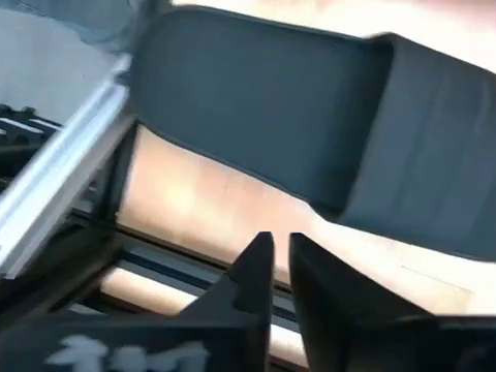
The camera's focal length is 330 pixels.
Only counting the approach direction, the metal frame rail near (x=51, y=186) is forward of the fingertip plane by 2.1 inches.
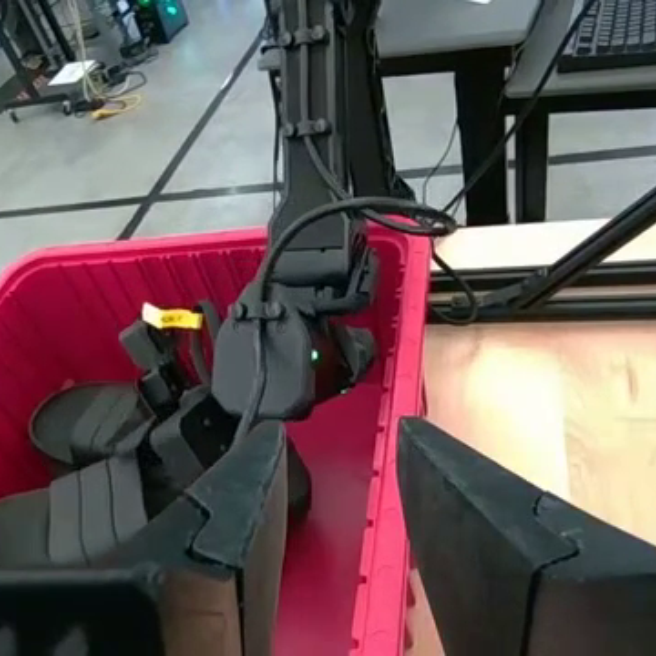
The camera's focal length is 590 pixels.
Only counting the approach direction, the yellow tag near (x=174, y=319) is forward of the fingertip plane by 13.0 inches.
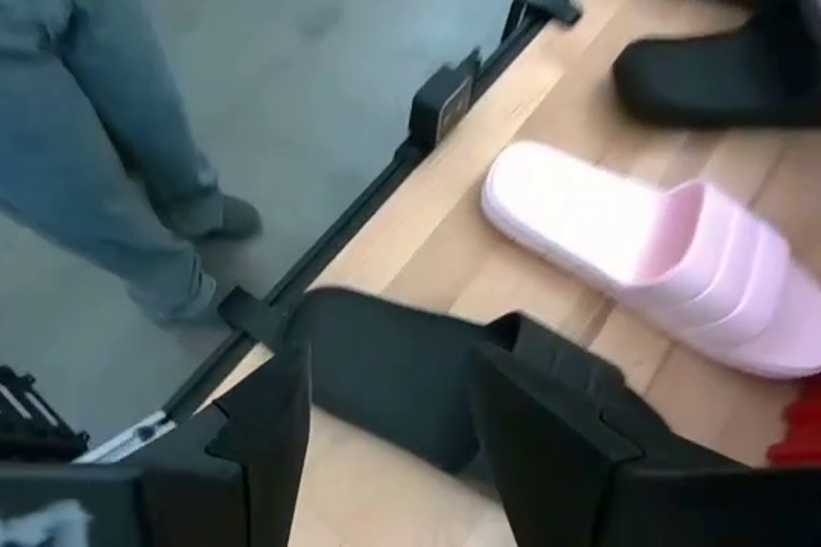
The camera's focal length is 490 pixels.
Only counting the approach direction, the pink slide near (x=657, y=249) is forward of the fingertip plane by 8.8 inches.
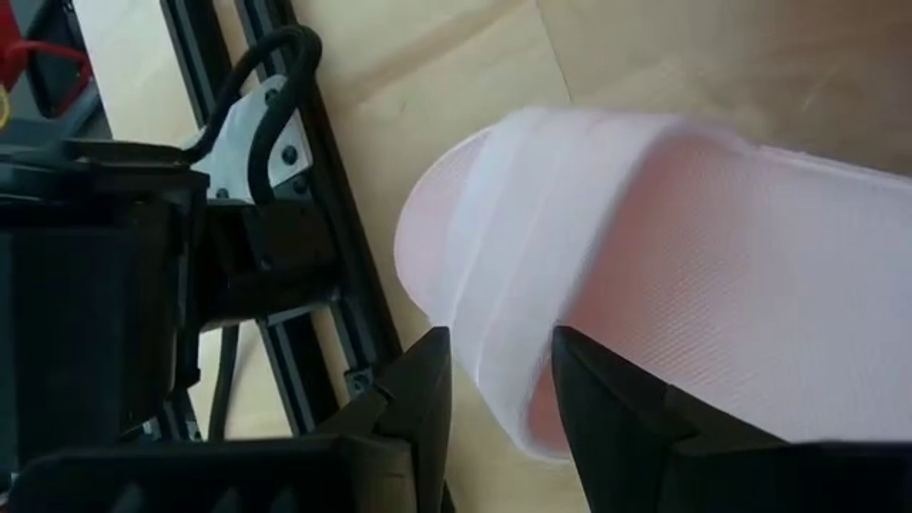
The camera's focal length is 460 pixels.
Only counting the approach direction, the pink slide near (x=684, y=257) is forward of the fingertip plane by 1.4 inches.
